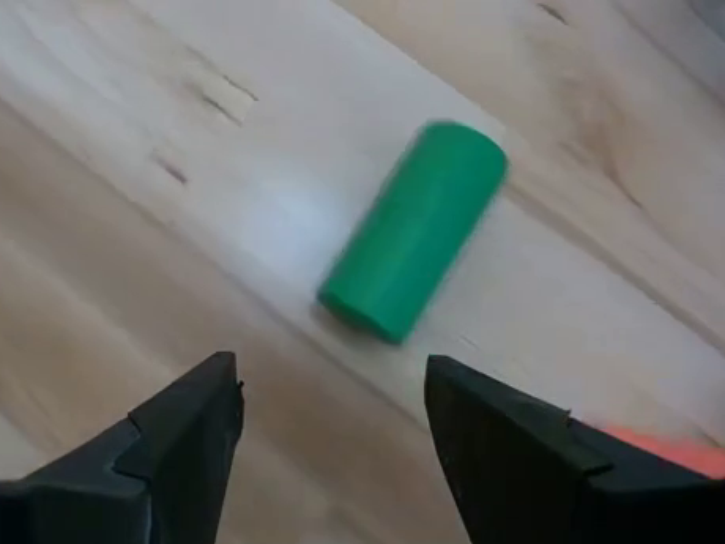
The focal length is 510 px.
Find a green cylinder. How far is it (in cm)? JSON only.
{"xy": [448, 174], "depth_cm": 14.0}
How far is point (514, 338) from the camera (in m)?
0.16
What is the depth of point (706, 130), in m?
0.17
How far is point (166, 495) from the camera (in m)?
0.07
